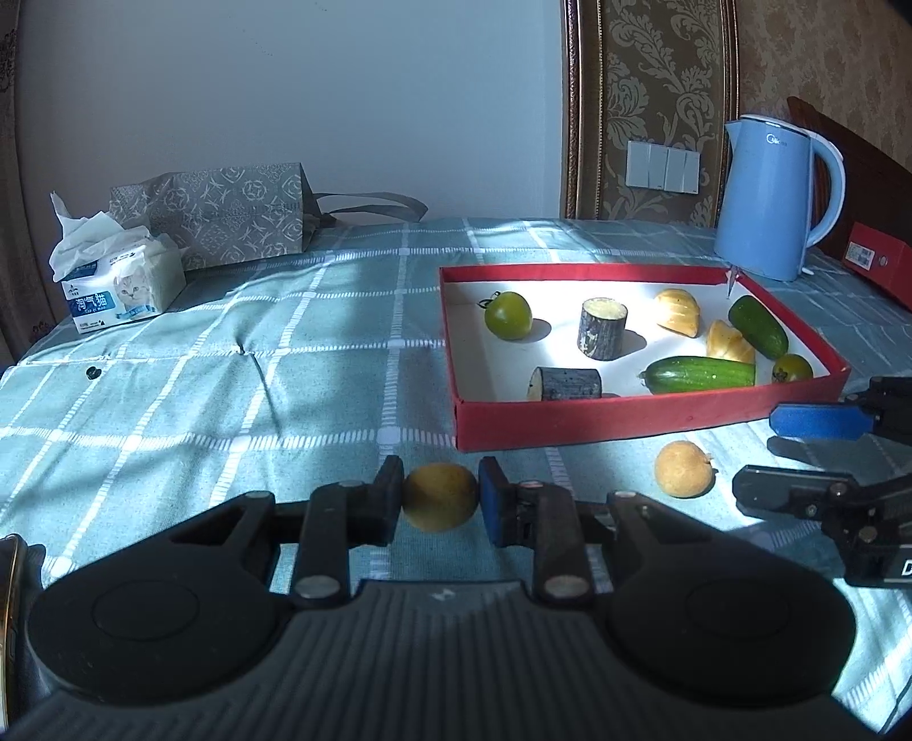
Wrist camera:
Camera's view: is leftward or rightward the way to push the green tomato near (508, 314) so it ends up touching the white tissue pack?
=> leftward
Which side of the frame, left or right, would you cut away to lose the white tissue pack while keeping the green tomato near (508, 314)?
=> left
